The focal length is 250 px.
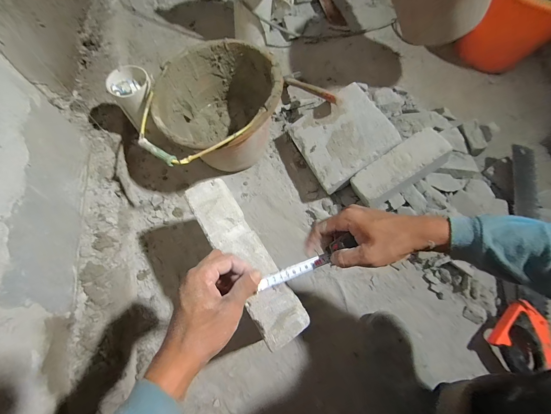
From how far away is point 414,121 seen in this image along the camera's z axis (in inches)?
25.59

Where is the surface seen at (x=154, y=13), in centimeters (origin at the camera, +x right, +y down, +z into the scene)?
(-44.4, -71.1, 92.8)

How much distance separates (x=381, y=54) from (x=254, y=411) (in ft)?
3.553

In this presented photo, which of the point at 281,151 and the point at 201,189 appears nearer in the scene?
the point at 201,189

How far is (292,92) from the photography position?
2.590 ft

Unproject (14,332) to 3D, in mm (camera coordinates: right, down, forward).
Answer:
(-364, 174, 352)

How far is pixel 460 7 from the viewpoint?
554 mm

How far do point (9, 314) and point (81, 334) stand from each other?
0.139 metres

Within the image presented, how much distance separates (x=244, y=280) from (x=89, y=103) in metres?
0.708

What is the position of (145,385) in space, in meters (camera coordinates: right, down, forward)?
(-0.108, 0.148, 0.209)

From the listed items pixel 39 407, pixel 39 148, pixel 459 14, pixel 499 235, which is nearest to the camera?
pixel 499 235

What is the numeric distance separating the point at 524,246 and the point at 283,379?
46.5cm

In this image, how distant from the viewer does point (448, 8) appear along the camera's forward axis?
0.573m

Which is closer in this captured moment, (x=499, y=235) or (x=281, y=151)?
(x=499, y=235)

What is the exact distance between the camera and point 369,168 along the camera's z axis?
56.2cm

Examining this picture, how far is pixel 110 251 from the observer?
20.52 inches

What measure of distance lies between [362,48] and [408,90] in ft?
0.753

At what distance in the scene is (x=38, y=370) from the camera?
381mm

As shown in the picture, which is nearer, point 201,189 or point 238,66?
point 201,189

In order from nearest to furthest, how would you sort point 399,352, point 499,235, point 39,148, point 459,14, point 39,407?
point 499,235 → point 39,407 → point 39,148 → point 399,352 → point 459,14

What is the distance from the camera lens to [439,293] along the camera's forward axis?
0.581 metres

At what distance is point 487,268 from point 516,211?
21.87 inches

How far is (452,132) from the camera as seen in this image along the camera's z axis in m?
0.659
